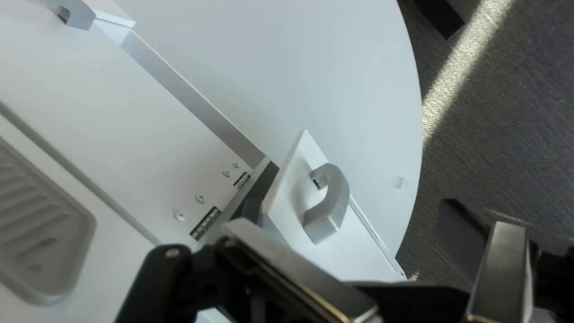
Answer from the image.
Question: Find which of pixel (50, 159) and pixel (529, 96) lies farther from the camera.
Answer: pixel (529, 96)

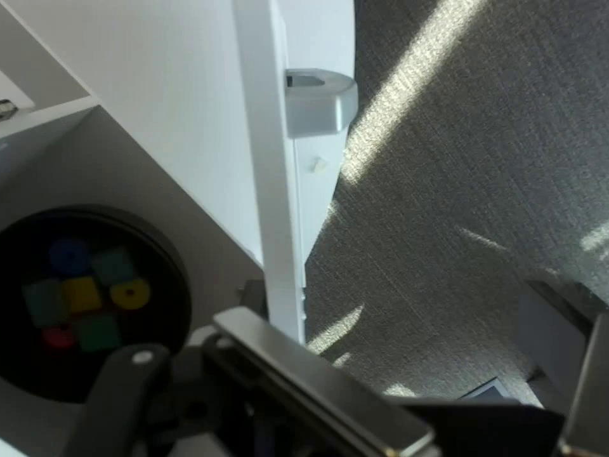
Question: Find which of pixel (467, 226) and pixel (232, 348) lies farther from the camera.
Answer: pixel (467, 226)

